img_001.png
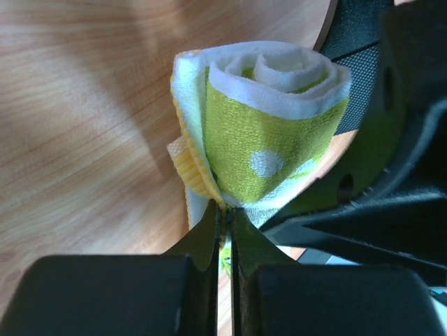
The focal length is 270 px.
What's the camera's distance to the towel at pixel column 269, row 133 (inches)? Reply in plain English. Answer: Measured from the camera, the towel at pixel column 269, row 133 is 3.8 inches away.
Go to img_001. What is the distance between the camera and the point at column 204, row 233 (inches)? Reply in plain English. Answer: The camera's distance to the point at column 204, row 233 comes out to 3.8 inches.
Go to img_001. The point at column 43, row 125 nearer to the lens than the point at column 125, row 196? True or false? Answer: True.
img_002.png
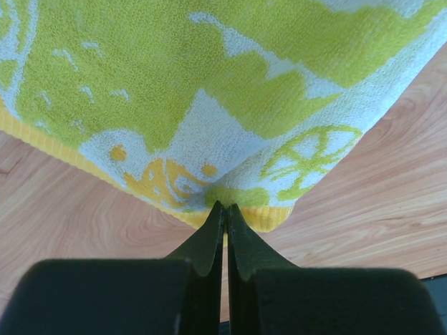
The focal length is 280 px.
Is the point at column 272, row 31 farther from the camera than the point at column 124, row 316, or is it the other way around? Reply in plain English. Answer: Depth comparison of the point at column 272, row 31 and the point at column 124, row 316: the farther is the point at column 272, row 31.
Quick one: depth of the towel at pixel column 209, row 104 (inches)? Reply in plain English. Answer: Seen from the camera, the towel at pixel column 209, row 104 lies at a depth of 4.8 inches.
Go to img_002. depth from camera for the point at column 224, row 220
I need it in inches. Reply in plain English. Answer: The depth of the point at column 224, row 220 is 4.8 inches.
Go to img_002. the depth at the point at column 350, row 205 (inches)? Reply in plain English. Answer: The camera depth at the point at column 350, row 205 is 6.6 inches.
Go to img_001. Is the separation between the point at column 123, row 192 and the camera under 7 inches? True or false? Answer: True.
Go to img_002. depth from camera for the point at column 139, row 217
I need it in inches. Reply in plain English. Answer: The depth of the point at column 139, row 217 is 7.6 inches.
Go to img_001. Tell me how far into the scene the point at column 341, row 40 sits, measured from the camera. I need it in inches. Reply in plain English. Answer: The distance from the camera to the point at column 341, row 40 is 4.6 inches.
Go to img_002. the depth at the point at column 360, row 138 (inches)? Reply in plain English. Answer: The range from the camera to the point at column 360, row 138 is 5.2 inches.
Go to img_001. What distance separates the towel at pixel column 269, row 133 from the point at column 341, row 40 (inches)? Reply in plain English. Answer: As the crow flies, the towel at pixel column 269, row 133 to the point at column 341, row 40 is 2.3 inches.
